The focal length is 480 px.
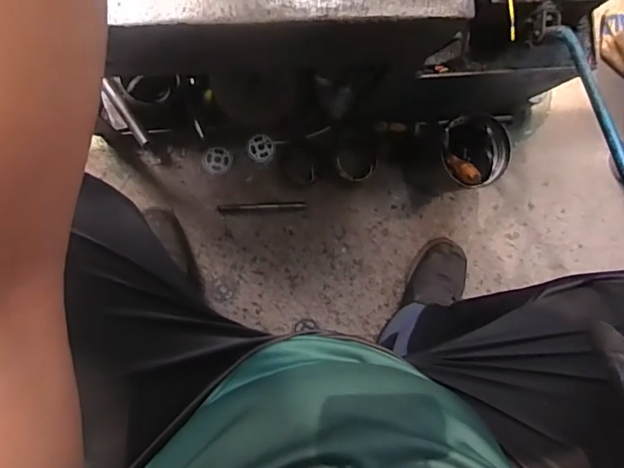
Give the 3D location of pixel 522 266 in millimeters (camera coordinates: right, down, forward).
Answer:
(416, 65, 943)

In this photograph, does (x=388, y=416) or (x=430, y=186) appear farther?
(x=430, y=186)

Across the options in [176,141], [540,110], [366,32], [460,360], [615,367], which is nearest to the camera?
[615,367]

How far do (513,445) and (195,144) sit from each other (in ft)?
2.154

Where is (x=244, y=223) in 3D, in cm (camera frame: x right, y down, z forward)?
(-12.0, -1.9, 86.1)

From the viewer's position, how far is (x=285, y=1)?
17.04 inches

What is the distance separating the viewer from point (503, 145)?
75.6 cm

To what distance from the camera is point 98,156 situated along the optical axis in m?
0.825

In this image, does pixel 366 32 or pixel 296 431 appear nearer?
pixel 296 431

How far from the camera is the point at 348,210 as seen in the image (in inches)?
34.88

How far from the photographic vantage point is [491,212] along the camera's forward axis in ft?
3.067

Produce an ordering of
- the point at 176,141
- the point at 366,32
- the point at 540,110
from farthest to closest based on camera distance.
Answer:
the point at 540,110
the point at 176,141
the point at 366,32

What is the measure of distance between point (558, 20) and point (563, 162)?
448 millimetres

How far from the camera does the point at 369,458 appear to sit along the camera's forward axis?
1.164 feet

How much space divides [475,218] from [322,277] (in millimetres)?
323

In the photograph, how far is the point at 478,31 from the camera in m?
0.632

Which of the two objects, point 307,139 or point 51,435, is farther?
point 307,139

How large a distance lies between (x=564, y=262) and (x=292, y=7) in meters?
0.786

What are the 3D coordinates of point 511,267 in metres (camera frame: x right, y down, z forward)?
(0.393, 0.066, 0.941)

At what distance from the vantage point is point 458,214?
92.7 cm

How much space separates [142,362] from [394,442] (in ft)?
0.761

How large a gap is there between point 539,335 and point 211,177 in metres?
0.580

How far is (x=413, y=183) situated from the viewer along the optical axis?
0.905 metres
